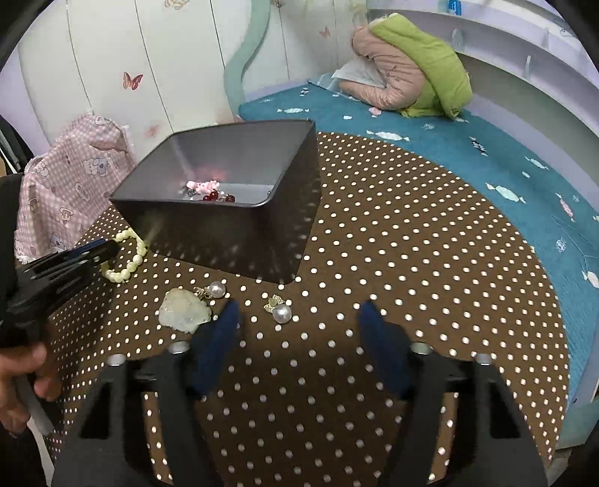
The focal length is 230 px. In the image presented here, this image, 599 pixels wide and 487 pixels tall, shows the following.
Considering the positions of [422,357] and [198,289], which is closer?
[422,357]

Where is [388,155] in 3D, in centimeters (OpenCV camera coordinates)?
(9.7, -9.5, 22.3)

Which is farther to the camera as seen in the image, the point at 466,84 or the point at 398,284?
the point at 466,84

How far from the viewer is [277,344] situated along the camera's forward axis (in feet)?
0.41

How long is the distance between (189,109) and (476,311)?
4.804 ft

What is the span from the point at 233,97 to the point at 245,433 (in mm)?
1471

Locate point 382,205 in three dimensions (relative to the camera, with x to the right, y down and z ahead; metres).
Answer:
(0.069, -0.032, 0.179)

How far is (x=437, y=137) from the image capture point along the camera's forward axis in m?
0.76

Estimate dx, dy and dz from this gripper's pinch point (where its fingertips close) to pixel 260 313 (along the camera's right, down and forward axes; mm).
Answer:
(-25, 7, 9)

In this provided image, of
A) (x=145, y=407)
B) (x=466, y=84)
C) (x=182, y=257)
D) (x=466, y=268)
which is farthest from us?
(x=466, y=84)

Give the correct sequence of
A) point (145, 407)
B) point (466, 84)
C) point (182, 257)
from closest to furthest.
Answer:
1. point (145, 407)
2. point (182, 257)
3. point (466, 84)

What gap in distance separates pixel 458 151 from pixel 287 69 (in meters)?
1.12

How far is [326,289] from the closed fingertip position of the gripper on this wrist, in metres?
0.02

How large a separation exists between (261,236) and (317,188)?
0.08m

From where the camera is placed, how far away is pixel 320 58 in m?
1.18

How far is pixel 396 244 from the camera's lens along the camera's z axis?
155 mm

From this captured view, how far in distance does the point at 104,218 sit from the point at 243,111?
1150 mm

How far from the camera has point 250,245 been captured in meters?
0.12

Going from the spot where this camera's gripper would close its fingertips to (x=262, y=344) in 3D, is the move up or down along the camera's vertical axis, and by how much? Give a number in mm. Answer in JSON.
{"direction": "down", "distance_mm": 22}

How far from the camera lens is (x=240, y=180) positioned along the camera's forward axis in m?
0.21

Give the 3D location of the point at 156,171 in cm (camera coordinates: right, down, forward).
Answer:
(-12.9, -6.5, 17.3)

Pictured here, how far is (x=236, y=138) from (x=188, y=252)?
0.10m

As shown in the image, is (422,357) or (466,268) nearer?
(422,357)

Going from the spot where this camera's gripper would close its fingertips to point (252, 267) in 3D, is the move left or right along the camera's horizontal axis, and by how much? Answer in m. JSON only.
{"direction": "left", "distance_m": 0.030}

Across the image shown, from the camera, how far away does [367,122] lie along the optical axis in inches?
34.30

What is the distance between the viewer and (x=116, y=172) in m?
0.73

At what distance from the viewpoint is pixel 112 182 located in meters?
0.72
